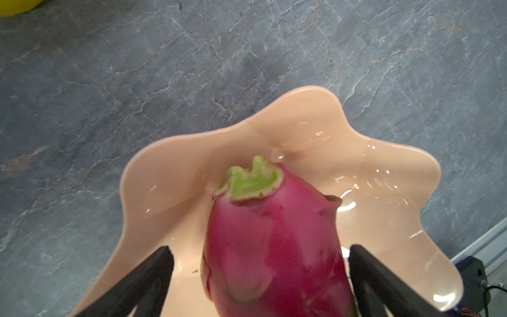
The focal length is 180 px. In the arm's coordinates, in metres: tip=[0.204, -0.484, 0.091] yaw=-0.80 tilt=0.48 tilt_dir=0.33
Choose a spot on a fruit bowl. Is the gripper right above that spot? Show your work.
Fruit bowl: at (383, 176)
Going straight down, the gripper lands at: (253, 259)
Gap right in the picture ≈ 0.106 m
Gap up in the picture ≈ 0.035 m
Picture right, in the arm's axes = (cos(yaw), sin(yaw)) = (cos(-0.80), sin(-0.80)) = (0.697, -0.717)
Picture up, in the arm's axes = (-sin(yaw), cos(yaw)) = (0.717, 0.697)
Move = gap right × picture right + gap up × picture up = 0.106 × (0.697, -0.717) + 0.035 × (0.717, 0.697) = (0.099, -0.052) m
New position = tip + move = (0.204, -0.484) + (0.099, -0.052) = (0.303, -0.536) m
Distance to move = √(0.099² + (-0.052)²) = 0.112 m
Lined up (within 0.02 m)? 0.112 ≥ 0.02, so no
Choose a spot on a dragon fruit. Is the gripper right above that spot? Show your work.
Dragon fruit: at (273, 266)
Going straight down, the gripper lands at: (253, 259)
Gap right in the picture ≈ 0.003 m
Gap up in the picture ≈ 0.010 m (as if seen from straight overhead; perspective puts the point's pixel below the landing spot)
Picture right, in the arm's axes = (cos(yaw), sin(yaw)) = (cos(-0.80), sin(-0.80)) = (0.697, -0.717)
Picture up, in the arm's axes = (-sin(yaw), cos(yaw)) = (0.717, 0.697)
Move = gap right × picture right + gap up × picture up = 0.003 × (0.697, -0.717) + 0.010 × (0.717, 0.697) = (0.009, 0.005) m
New position = tip + move = (0.204, -0.484) + (0.009, 0.005) = (0.213, -0.479) m
Distance to move = √(0.009² + 0.005²) = 0.010 m
Lined up (within 0.02 m)? 0.010 < 0.02, so yes
